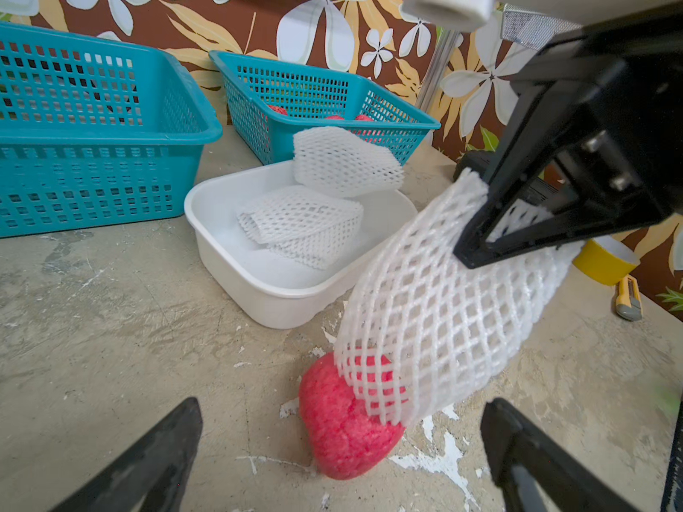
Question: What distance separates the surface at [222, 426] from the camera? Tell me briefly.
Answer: 20.1 centimeters or so.

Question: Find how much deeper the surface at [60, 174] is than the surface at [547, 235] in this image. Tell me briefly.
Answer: The surface at [60, 174] is farther by 9.9 centimeters.

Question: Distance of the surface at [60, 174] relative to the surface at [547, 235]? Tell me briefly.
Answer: About 33.7 centimeters.

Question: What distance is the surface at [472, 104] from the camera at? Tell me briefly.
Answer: About 74.6 centimeters from the camera.

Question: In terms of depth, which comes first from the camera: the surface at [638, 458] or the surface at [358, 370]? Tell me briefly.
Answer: Going with the surface at [358, 370].

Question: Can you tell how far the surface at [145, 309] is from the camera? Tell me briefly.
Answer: I'd say 24.5 centimeters.

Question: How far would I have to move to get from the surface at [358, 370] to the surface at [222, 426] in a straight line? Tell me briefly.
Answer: I get 11.3 centimeters.

